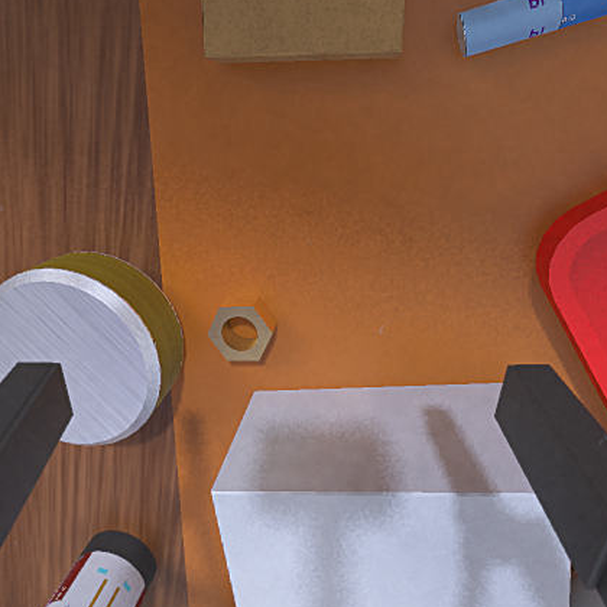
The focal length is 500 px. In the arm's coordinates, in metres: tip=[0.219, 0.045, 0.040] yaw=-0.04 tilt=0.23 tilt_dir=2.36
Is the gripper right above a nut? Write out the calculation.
Nut: pixel (234, 340)
Where the gripper would land: (328, 257)
Offset right in the image ~ -0.040 m
Offset up in the image ~ -0.041 m
Image right, in the arm's axes = (cos(yaw), sin(yaw)) = (cos(-0.04), sin(-0.04)) = (0.999, -0.040)
Image up, in the arm's axes = (-sin(yaw), cos(yaw)) = (0.040, 0.999)
Move = offset right * image right + offset up * image up = -0.040 * (0.999, -0.040) + (-0.041) * (0.040, 0.999) = (-0.042, -0.039) m
Target = tip + move = (0.219, 0.045) + (-0.042, -0.039) = (0.177, 0.006) m
Length of the move = sqrt((-0.042)**2 + (-0.039)**2) = 0.057 m
Lined up (within 0.02 m)? 0.057 >= 0.02, so no
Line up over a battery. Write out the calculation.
Battery: pixel (544, 9)
Where the gripper would land: (328, 257)
Offset right in the image ~ 0.067 m
Offset up in the image ~ 0.091 m
Image right, in the arm's axes = (cos(yaw), sin(yaw)) = (cos(-0.04), sin(-0.04)) = (0.999, -0.040)
Image up, in the arm's axes = (-sin(yaw), cos(yaw)) = (0.040, 0.999)
Move = offset right * image right + offset up * image up = 0.067 * (0.999, -0.040) + 0.091 * (0.040, 0.999) = (0.071, 0.088) m
Target = tip + move = (0.219, 0.045) + (0.071, 0.088) = (0.290, 0.133) m
Length of the move = sqrt(0.071**2 + 0.088**2) = 0.113 m
Lined up before the move (within 0.02 m)? 0.113 >= 0.02, so no
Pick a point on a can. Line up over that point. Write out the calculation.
Can: pixel (91, 338)
Where the gripper would land: (328, 257)
Offset right in the image ~ -0.093 m
Offset up in the image ~ -0.031 m
Image right, in the arm's axes = (cos(yaw), sin(yaw)) = (cos(-0.04), sin(-0.04)) = (0.999, -0.040)
Image up, in the arm's axes = (-sin(yaw), cos(yaw)) = (0.040, 0.999)
Move = offset right * image right + offset up * image up = -0.093 * (0.999, -0.040) + (-0.031) * (0.040, 0.999) = (-0.094, -0.027) m
Target = tip + move = (0.219, 0.045) + (-0.094, -0.027) = (0.125, 0.018) m
Length of the move = sqrt((-0.094)**2 + (-0.027)**2) = 0.098 m
Lined up before the move (within 0.02 m)? 0.098 >= 0.02, so no
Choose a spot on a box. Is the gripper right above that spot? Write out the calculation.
Box: pixel (385, 513)
Where the gripper would land: (328, 257)
Offset right in the image ~ 0.028 m
Offset up in the image ~ -0.068 m
Image right, in the arm's axes = (cos(yaw), sin(yaw)) = (cos(-0.04), sin(-0.04)) = (0.999, -0.040)
Image up, in the arm's axes = (-sin(yaw), cos(yaw)) = (0.040, 0.999)
Move = offset right * image right + offset up * image up = 0.028 * (0.999, -0.040) + (-0.068) * (0.040, 0.999) = (0.025, -0.069) m
Target = tip + move = (0.219, 0.045) + (0.025, -0.069) = (0.244, -0.024) m
Length of the move = sqrt(0.025**2 + (-0.069)**2) = 0.073 m
Lined up (within 0.02 m)? 0.073 >= 0.02, so no
